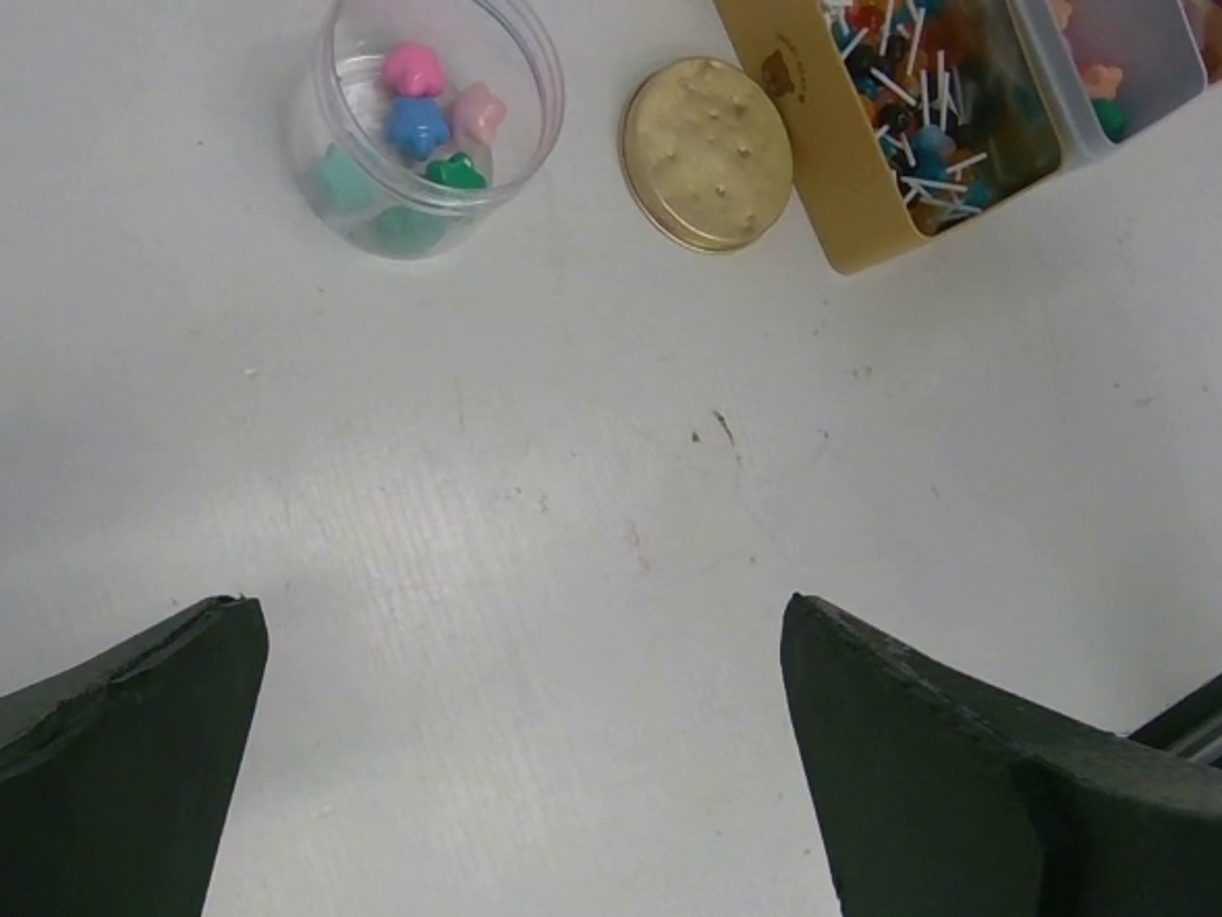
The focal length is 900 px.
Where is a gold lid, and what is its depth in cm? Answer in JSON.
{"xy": [706, 140], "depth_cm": 38.5}
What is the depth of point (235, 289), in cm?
31.6
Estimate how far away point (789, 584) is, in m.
0.40
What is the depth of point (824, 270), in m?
0.42
